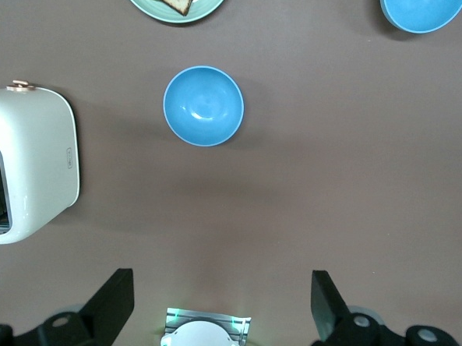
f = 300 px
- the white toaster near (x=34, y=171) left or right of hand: Left
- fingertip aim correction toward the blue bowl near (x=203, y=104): Left 6.2 cm, then up 13.2 cm
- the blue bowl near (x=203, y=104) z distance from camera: 54.8 cm
